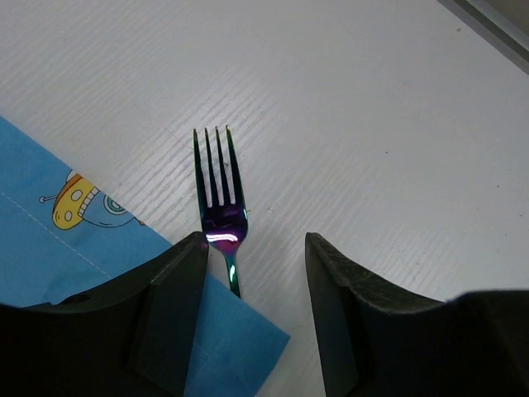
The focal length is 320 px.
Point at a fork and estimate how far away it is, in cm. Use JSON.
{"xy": [225, 221], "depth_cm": 16.5}
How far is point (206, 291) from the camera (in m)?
0.157
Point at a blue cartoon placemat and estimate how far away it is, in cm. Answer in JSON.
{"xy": [85, 240], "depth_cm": 15.5}
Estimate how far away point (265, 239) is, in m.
0.167
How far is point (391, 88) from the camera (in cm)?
19.3
